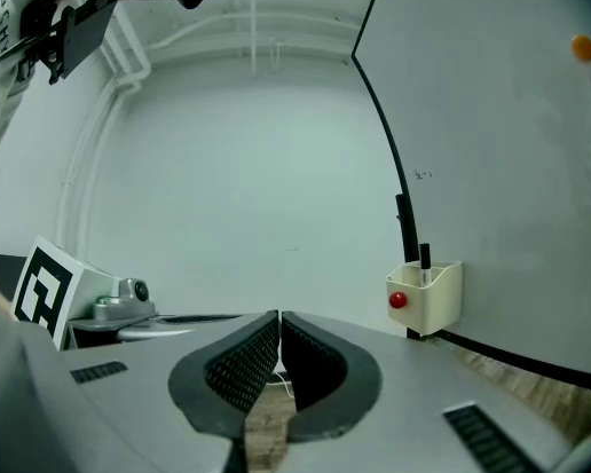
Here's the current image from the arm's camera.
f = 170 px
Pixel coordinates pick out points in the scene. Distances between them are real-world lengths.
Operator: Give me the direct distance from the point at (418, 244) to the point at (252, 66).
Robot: The real-world distance between the point at (418, 244) and the point at (252, 66) is approximately 2433 millimetres.
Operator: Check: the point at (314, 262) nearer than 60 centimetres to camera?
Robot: No
